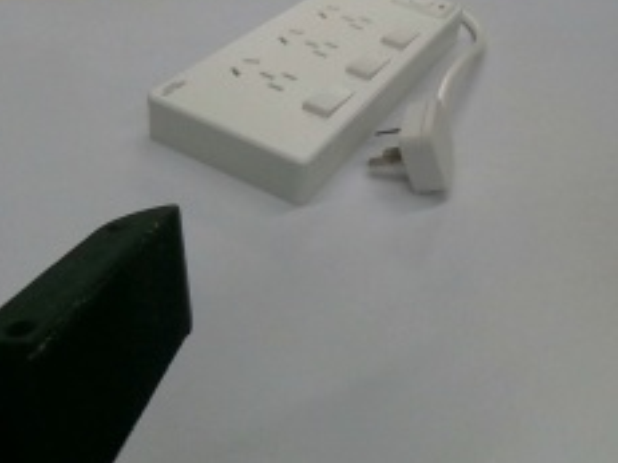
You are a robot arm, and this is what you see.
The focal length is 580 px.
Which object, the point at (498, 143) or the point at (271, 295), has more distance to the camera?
The point at (498, 143)

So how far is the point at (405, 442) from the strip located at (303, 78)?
18.3 cm

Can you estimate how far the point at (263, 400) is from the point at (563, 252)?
14.9 cm

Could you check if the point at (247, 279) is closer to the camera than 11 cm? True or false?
False

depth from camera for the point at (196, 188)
26.7 cm

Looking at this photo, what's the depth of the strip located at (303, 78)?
29.4 cm

